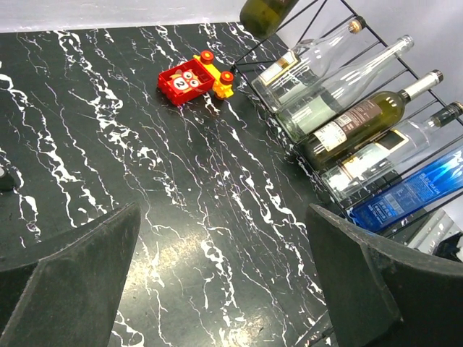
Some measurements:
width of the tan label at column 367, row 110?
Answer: Roughly 3.8 cm.
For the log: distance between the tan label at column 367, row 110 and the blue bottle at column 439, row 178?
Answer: Roughly 17.4 cm.
